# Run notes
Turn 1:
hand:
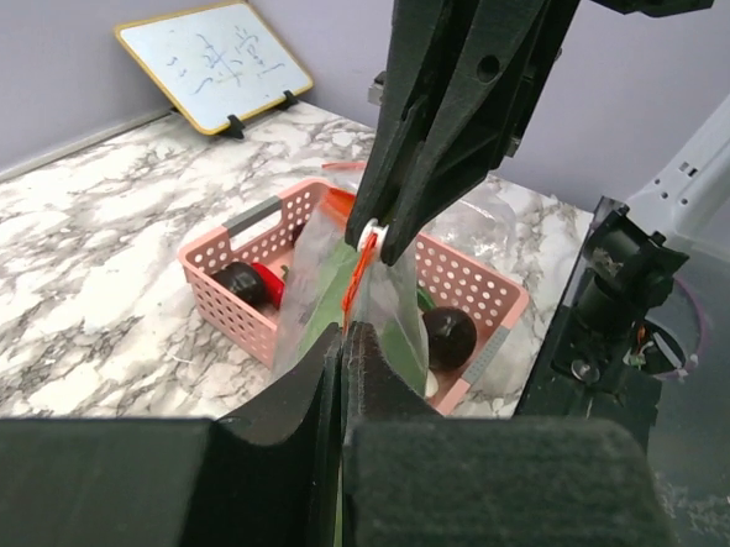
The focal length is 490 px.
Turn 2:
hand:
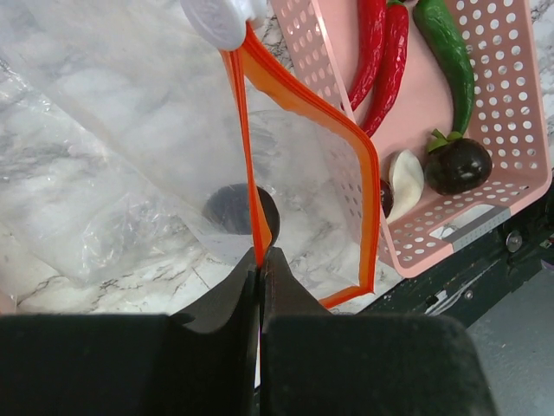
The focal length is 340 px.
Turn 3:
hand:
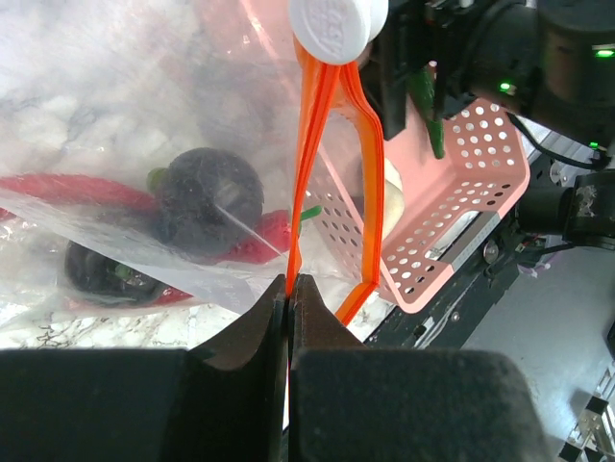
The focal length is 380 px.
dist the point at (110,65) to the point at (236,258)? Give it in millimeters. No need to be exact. Around 156 millimetres
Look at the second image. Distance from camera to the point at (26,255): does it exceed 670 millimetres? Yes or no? No
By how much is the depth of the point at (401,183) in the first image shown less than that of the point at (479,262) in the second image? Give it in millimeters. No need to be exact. 254 millimetres
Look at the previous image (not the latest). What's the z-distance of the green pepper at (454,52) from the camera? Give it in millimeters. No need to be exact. Around 348 millimetres
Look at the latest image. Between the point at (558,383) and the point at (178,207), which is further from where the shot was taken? The point at (558,383)
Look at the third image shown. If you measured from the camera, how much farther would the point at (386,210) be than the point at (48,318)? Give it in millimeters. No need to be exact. Around 100 millimetres
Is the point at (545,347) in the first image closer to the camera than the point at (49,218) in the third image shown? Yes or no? No
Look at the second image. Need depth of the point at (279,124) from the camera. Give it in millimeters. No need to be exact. Around 324 millimetres
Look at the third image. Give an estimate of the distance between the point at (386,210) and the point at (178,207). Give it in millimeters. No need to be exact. Around 181 millimetres
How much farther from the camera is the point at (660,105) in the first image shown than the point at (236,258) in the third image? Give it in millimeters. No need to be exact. 387 millimetres
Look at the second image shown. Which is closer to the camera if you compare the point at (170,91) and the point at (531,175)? The point at (170,91)
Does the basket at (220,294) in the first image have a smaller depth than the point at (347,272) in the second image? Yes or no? No
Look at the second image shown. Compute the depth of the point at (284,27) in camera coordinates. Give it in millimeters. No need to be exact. Around 302 millimetres
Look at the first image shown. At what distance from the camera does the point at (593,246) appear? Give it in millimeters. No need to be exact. Around 509 millimetres
